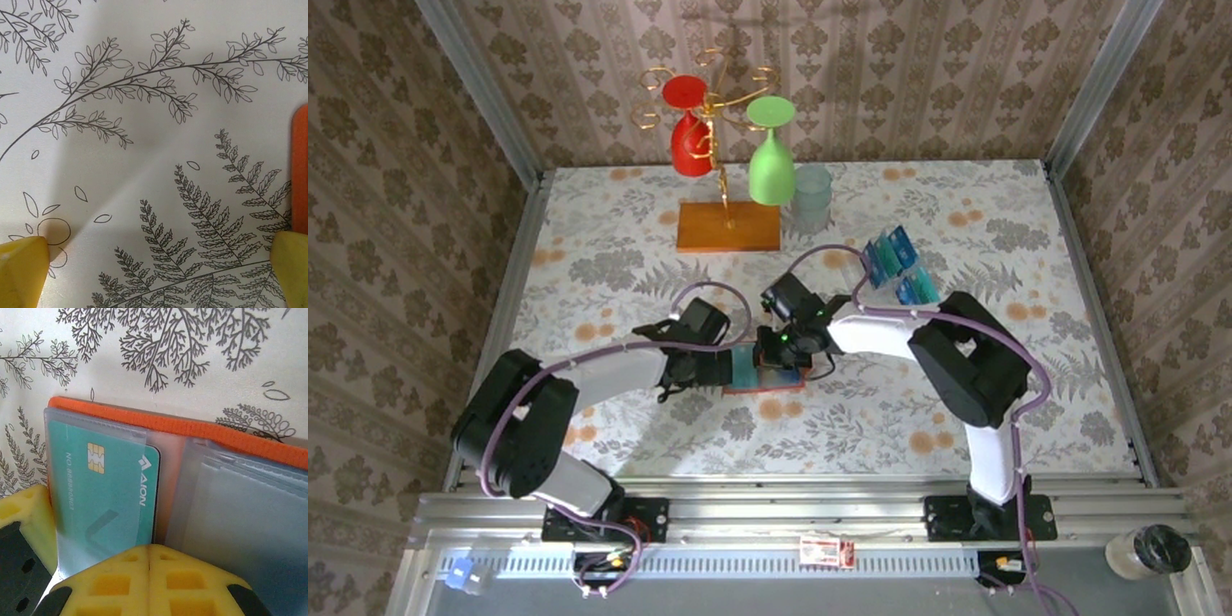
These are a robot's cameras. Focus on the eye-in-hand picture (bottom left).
Q: Quick one: depth of the open card holder near (246,439) (cm)? Number only.
A: 7.0
Q: distance from camera to the point at (188,410) (cm)? Number only.
A: 7.9
Q: Which is farther away in this picture, the point at (30,369) or the point at (290,535)?
A: point at (30,369)
Q: What distance separates the point at (65,554) from the camera (cm)? Number only.
A: 13.0
Q: From the camera, how far is the point at (279,466) (cm)? Number only.
A: 6.7
Q: Judge whether the point at (128,319) lies more than 18 cm away from the camera.
A: No.
Q: Check whether the distance from the camera to the point at (289,509) is below 10 cm.
A: Yes.
Q: Could you work out the distance between the open card holder near (246,439) and the point at (279,466) (cm)? Number only.
A: 1.1
